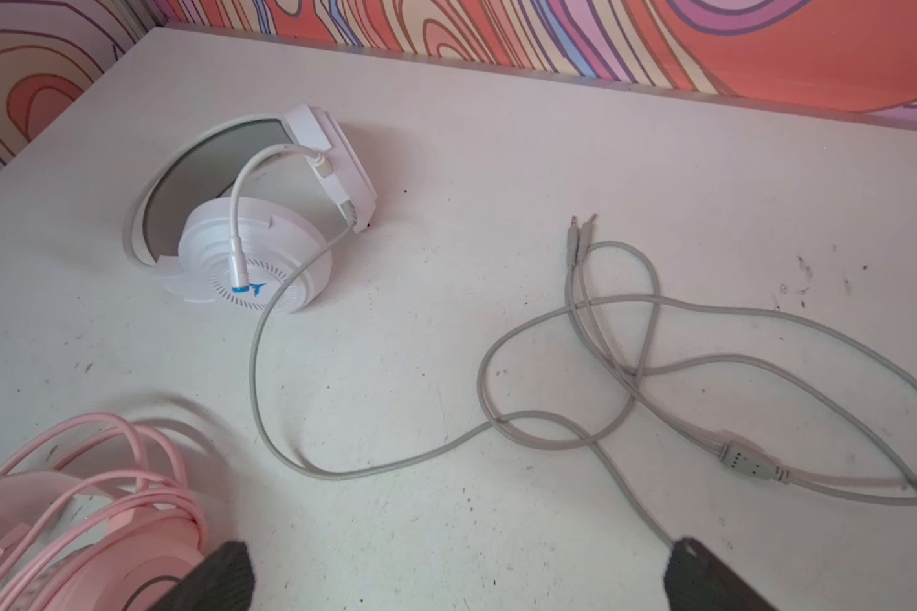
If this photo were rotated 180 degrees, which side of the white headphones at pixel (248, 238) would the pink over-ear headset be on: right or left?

Right

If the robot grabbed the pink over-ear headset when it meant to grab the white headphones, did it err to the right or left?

Left

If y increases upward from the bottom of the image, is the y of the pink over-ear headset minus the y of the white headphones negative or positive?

Negative

